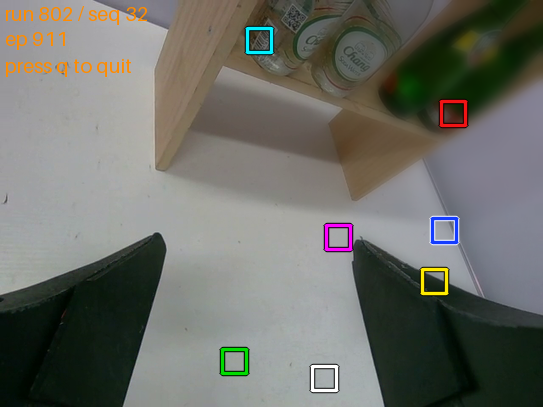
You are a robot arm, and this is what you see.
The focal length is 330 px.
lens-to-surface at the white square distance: 45 cm
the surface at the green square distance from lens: 40 cm
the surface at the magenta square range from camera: 60 cm
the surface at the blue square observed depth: 80 cm
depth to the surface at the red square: 45 cm
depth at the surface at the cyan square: 31 cm
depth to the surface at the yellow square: 10 cm
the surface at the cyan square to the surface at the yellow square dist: 29 cm
